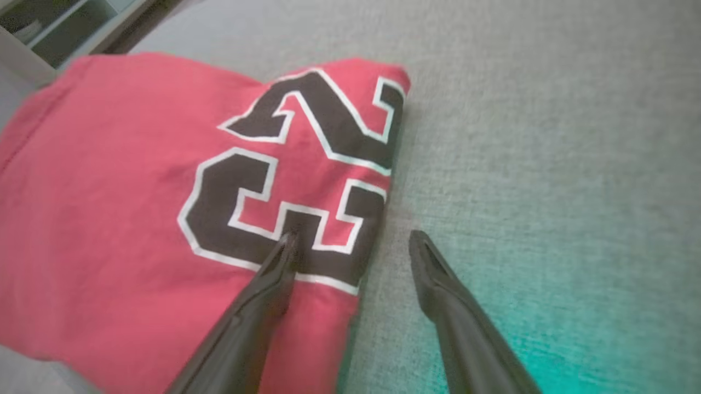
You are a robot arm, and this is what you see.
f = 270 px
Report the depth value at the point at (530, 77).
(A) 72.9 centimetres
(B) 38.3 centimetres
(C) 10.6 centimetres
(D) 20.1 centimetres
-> (C) 10.6 centimetres
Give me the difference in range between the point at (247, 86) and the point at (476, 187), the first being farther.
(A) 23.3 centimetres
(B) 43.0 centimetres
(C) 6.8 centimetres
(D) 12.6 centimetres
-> (C) 6.8 centimetres
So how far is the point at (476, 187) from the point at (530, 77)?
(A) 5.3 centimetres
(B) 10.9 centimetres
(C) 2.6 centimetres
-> (A) 5.3 centimetres
